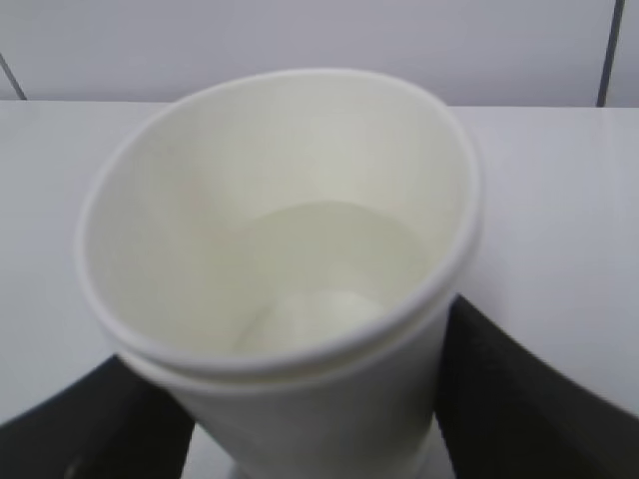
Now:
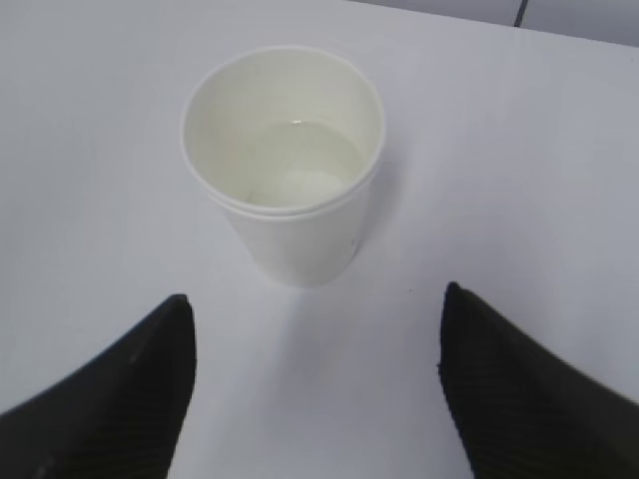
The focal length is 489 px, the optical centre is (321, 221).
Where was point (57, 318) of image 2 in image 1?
out of view
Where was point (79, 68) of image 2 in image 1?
[49, 203]
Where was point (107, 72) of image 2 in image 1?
[80, 204]
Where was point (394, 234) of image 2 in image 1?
hidden
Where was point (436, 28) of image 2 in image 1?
[492, 117]
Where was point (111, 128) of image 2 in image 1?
[64, 269]
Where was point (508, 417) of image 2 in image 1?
on the gripper
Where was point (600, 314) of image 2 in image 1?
out of view
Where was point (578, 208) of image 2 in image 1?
out of view
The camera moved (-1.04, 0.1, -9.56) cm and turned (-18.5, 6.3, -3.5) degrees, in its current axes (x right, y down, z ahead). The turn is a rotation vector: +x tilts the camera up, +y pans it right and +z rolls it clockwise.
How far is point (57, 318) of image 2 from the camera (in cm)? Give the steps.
In image 1: out of view, so can't triangulate
Depth by eye ≈ 23.7 cm
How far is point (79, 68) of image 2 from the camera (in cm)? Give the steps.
In image 1: (49, 203)
Lens distortion: small
With the camera's turn undone = (49, 203) rotated by (18.5, -6.3, 3.5) degrees = (-45, 7)
Parallax in x = -45 − 79 = -124 px
Pixels from centre = -45 − 321 = -366 px
Depth = (focal length × move right − pixels from centre × move ahead) ÷ parallax = (489 × (-1.04) − (-366) × (-9.56)) ÷ (-124) = (-508.56 − 3498.96) ÷ (-124) = -4007.52 ÷ (-124) = 32.3 cm
